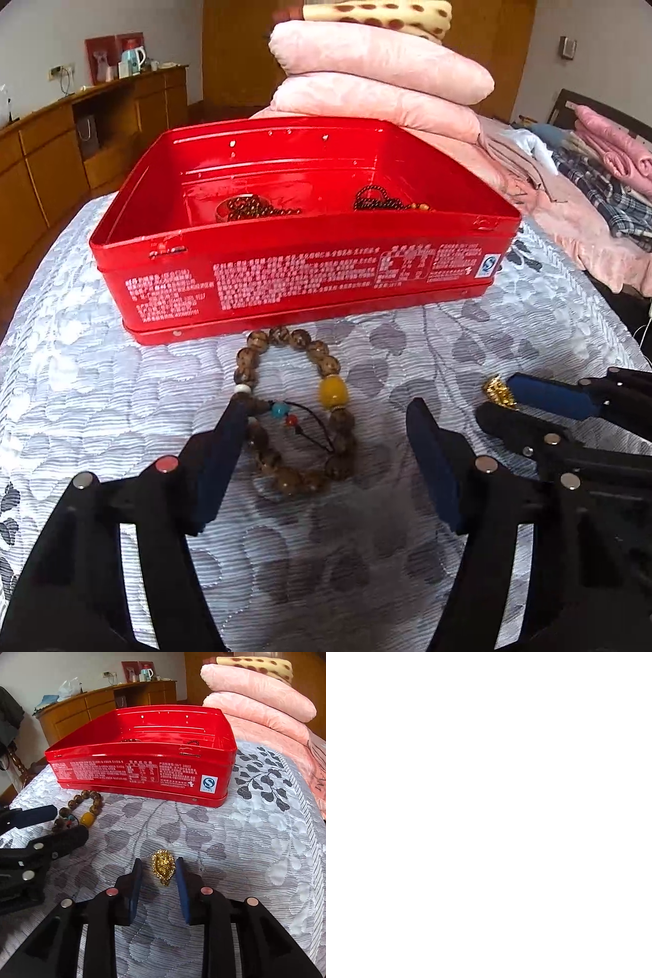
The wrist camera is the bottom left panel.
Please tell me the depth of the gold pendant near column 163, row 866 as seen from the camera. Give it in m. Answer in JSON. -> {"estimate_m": 0.117}
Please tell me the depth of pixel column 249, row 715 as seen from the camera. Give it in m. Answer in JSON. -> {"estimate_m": 0.578}
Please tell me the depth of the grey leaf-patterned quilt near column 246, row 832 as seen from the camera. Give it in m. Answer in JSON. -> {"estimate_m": 0.135}
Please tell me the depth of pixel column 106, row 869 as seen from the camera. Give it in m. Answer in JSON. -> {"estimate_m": 0.121}
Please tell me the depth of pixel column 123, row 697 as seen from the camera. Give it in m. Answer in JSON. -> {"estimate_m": 1.436}
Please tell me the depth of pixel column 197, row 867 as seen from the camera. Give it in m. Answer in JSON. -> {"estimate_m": 0.118}
